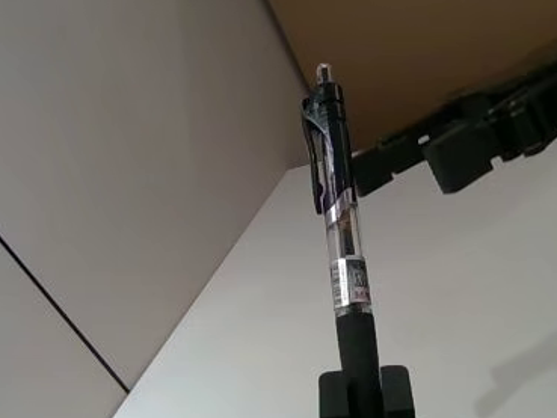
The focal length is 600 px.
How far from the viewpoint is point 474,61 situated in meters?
0.814

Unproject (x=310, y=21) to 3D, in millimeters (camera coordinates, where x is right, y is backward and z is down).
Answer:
(49, -897, -285)

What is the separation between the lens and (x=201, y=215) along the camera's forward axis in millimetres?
807

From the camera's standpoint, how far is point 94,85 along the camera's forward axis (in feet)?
2.262

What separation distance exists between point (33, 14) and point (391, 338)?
0.487m

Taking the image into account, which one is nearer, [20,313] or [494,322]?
[494,322]

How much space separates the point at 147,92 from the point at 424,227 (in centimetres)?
38.1

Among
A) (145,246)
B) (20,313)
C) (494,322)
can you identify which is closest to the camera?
(494,322)

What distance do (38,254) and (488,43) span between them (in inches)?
24.35

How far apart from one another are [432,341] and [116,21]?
0.522m

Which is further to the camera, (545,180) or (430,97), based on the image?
(430,97)

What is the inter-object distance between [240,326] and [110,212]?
0.201 metres

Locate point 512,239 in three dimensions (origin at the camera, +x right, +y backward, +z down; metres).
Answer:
(0.225, -0.555, 0.029)

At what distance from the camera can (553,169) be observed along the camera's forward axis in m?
0.629

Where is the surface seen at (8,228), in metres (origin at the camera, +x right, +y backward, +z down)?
(-0.254, -0.585, 0.018)

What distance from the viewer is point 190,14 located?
32.83 inches

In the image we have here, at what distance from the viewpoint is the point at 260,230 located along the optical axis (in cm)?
77.6

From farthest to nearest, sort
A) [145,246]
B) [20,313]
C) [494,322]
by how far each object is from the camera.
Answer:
[145,246] → [20,313] → [494,322]

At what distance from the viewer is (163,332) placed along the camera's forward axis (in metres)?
0.722

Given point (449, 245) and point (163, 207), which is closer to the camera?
point (449, 245)

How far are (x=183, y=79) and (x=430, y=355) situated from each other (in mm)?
512

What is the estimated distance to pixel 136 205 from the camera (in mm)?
717

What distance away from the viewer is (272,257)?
28.05 inches
